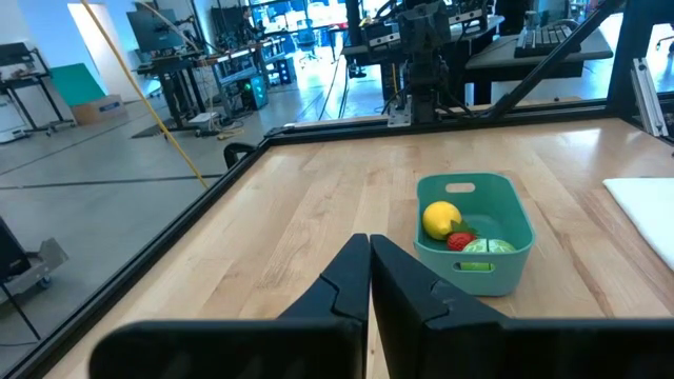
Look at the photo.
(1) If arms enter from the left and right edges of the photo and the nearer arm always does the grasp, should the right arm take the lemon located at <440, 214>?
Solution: yes
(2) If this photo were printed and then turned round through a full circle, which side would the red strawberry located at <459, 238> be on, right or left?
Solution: right
